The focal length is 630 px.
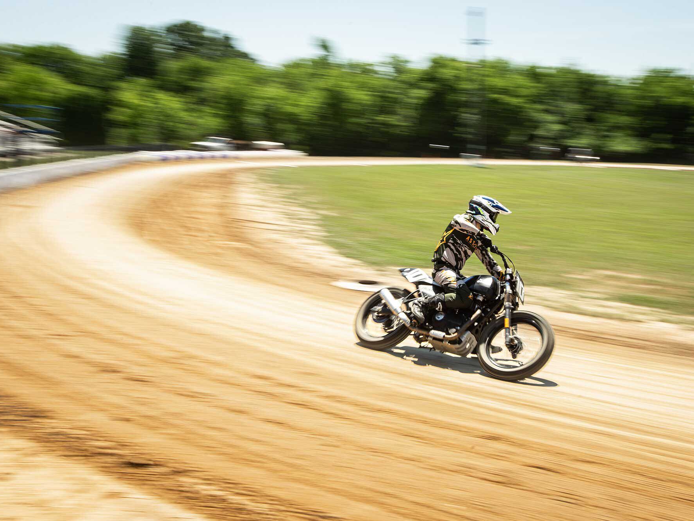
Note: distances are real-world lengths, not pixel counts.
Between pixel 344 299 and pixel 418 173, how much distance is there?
25919mm

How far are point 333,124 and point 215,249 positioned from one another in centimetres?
4549

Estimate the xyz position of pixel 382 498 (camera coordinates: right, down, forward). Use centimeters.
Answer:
(23, 155, 411)

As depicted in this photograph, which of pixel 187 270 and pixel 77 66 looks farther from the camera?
pixel 77 66

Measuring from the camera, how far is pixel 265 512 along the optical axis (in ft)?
12.8

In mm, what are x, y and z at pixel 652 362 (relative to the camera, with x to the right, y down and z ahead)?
(3508, 1165, 7247)

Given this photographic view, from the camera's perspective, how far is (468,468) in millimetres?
4528

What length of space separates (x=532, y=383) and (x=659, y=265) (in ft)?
24.7

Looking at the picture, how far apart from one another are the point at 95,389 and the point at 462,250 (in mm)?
3895

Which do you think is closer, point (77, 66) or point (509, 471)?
point (509, 471)

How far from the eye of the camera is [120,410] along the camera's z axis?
16.9 ft

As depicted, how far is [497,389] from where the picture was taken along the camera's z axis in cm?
614

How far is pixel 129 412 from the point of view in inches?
203

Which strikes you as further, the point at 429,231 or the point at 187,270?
the point at 429,231

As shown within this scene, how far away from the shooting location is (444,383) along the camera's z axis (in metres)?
6.26

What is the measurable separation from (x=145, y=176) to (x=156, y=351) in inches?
818

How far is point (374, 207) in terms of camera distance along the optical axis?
19676 mm

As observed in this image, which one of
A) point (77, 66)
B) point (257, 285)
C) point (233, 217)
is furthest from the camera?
point (77, 66)

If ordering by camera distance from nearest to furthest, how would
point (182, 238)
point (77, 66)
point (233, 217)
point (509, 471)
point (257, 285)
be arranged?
point (509, 471) < point (257, 285) < point (182, 238) < point (233, 217) < point (77, 66)

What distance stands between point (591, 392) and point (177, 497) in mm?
4111

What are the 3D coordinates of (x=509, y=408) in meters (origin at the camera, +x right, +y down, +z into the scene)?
(1.46, 1.33, 5.67)

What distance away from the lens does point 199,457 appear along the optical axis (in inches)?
177

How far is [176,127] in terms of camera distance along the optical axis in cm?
4510
